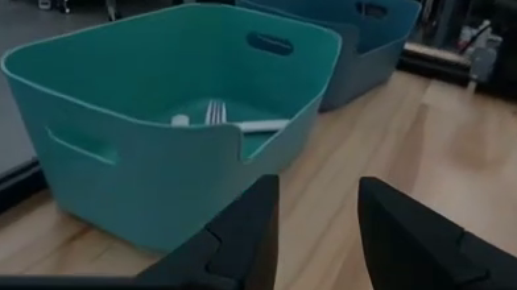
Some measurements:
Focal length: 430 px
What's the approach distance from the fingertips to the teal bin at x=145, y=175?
Looking down the gripper's axis, the fingertips are behind the teal bin at x=145, y=175 by 134 mm.
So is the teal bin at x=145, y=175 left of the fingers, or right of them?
In this image, the teal bin at x=145, y=175 sits on the gripper's left.
